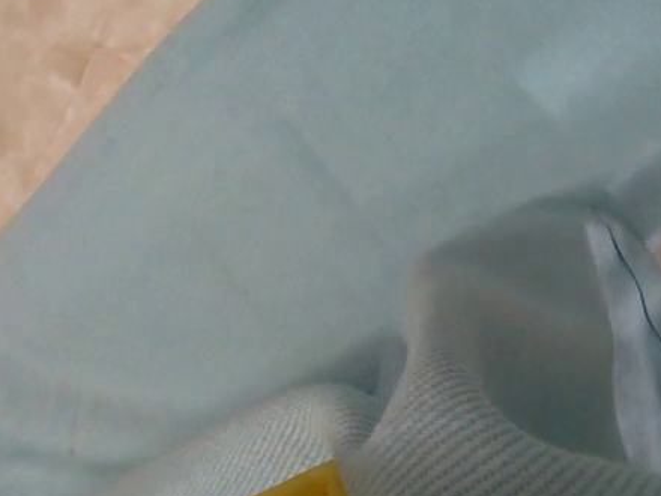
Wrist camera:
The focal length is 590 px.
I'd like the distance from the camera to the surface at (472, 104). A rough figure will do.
248 mm
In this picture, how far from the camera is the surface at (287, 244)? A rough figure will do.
300 mm
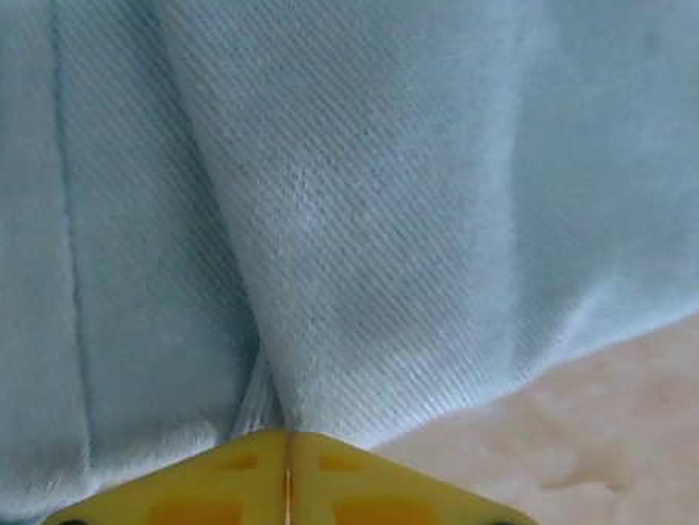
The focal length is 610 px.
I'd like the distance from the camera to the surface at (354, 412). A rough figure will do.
107 mm
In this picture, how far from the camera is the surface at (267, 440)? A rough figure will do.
86 mm
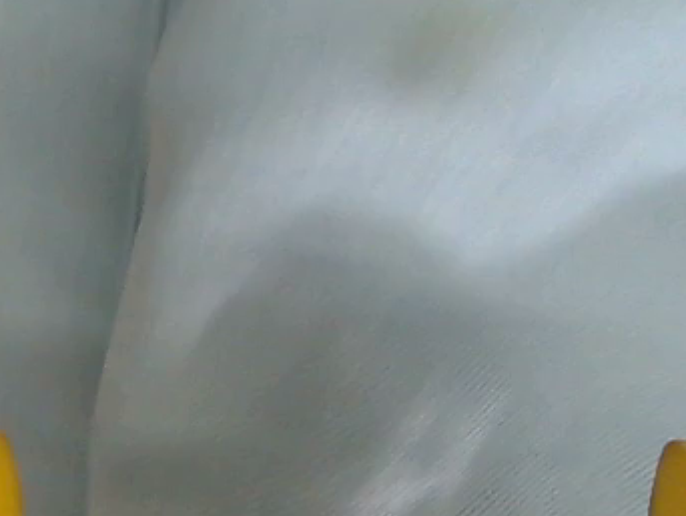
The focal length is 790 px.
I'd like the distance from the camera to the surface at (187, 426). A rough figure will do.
148 mm
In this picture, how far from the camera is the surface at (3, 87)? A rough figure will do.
158 mm
